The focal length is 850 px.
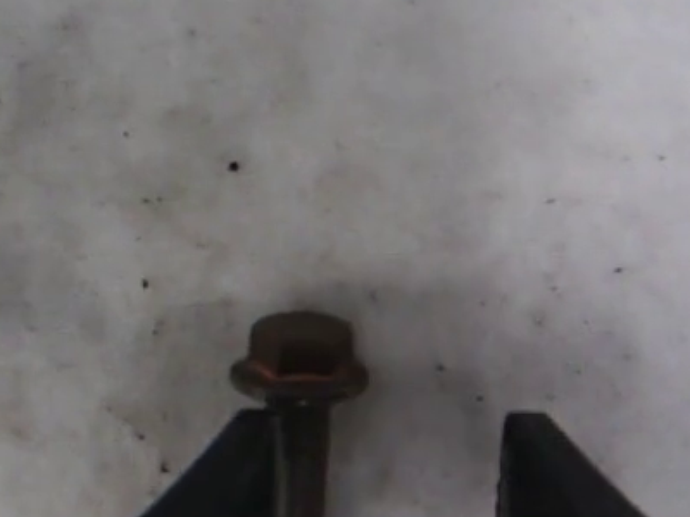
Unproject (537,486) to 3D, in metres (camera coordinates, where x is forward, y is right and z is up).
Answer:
(0.097, 0.022, -0.026)

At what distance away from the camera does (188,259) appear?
0.139m

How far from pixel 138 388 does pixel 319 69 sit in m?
0.060

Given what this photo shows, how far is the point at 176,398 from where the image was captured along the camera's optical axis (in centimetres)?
14.1

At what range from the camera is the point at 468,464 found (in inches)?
5.37

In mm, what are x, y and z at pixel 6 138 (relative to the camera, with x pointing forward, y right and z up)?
(141, -55, 20)

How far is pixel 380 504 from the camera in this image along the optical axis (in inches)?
5.46

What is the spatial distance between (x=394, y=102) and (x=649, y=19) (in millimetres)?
40

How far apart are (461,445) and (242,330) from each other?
0.040 m

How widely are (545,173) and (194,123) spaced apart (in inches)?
2.22

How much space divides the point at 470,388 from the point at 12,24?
0.094 m

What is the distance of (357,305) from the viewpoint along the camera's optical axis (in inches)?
5.37

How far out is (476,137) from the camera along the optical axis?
0.131 meters

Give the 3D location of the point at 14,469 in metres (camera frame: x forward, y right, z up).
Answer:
(0.146, -0.055, -0.035)

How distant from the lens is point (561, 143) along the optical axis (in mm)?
130

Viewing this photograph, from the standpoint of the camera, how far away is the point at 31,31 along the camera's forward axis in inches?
5.47

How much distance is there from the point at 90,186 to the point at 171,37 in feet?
0.091

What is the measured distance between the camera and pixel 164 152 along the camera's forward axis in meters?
0.138
